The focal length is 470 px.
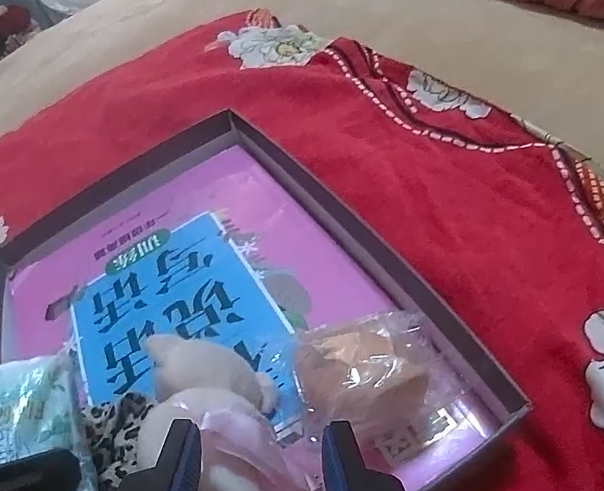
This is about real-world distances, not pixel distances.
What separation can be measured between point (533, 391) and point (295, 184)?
18.4cm

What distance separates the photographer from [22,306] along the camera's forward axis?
0.990 ft

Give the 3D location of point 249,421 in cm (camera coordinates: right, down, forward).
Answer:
(-1.7, 5.8, 14.9)

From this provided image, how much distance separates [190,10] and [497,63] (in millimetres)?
654

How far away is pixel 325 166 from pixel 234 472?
213 millimetres

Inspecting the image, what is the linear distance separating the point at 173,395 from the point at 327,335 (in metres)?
0.063

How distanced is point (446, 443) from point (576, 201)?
15.1cm

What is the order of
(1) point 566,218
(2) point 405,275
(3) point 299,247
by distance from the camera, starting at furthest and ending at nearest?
(3) point 299,247, (1) point 566,218, (2) point 405,275

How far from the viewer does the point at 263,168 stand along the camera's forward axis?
0.332 meters

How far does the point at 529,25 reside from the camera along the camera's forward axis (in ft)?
1.376

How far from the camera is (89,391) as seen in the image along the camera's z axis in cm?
23.3

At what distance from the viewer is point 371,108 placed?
33.8 cm

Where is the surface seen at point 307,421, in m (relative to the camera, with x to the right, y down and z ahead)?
(0.003, 0.074, 0.190)

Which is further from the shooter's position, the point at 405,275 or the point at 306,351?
the point at 405,275

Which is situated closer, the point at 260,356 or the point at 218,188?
the point at 260,356

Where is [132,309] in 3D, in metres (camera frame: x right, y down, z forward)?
(-0.101, 0.037, 0.269)

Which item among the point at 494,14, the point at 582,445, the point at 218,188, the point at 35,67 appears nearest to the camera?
the point at 582,445

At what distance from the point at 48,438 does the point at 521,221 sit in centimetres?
24.5

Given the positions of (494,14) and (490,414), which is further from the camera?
(494,14)

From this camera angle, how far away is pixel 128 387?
22.8 centimetres

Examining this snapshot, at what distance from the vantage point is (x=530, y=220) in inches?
9.23

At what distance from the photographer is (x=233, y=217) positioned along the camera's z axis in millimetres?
302

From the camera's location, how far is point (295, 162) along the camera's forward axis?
27.7 centimetres
